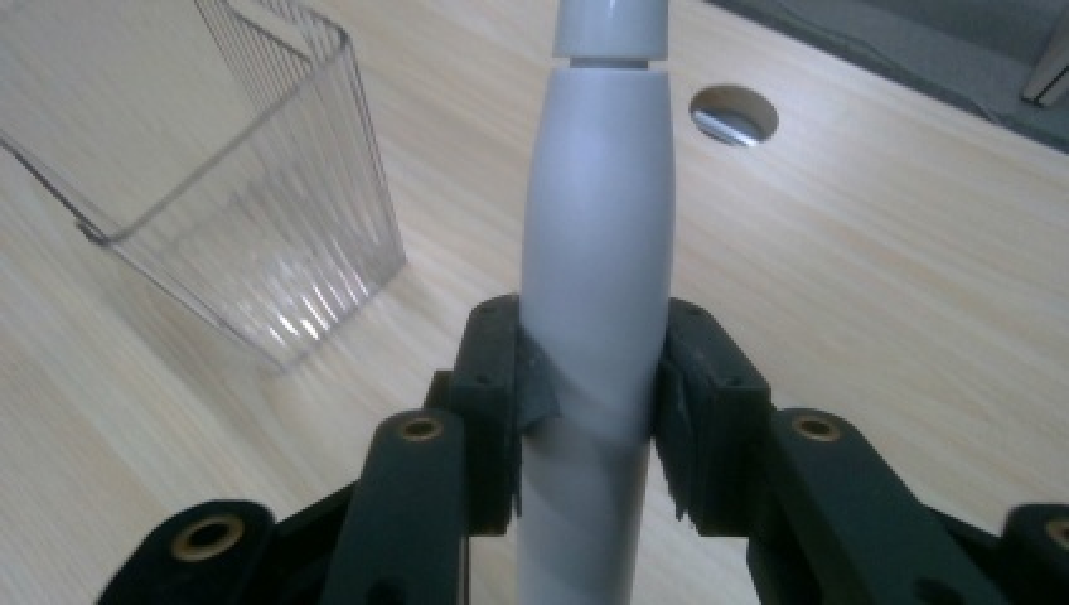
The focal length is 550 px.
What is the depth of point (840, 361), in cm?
23.5
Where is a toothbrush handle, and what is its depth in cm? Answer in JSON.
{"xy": [598, 228], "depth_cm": 8.1}
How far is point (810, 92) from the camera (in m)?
0.312
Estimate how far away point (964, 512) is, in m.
0.206
